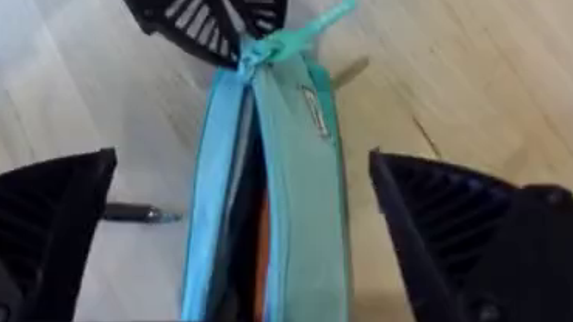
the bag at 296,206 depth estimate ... 0.27 meters
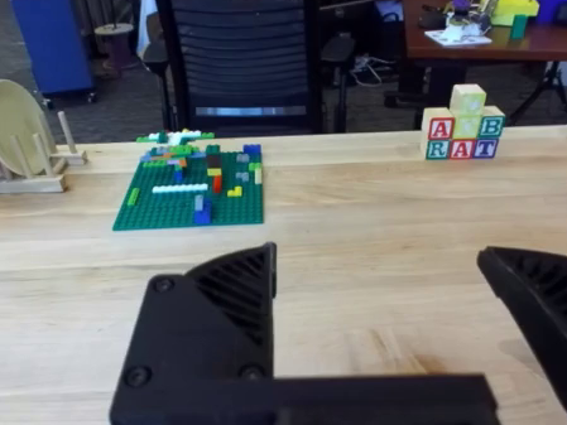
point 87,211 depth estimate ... 0.52 meters
